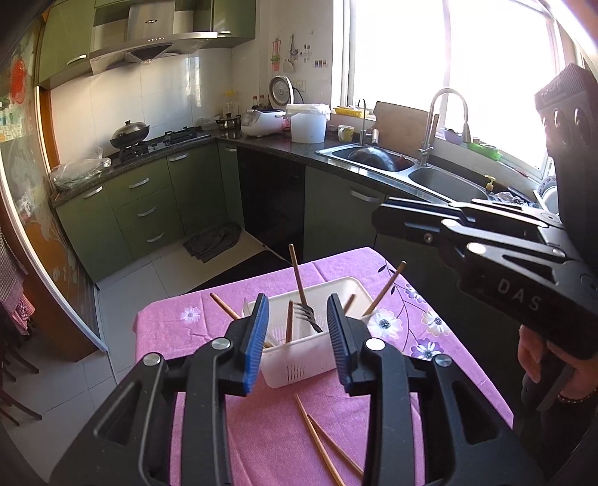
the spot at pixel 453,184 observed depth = 86.6 cm
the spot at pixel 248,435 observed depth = 23.6 cm
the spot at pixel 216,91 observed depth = 171.4 cm
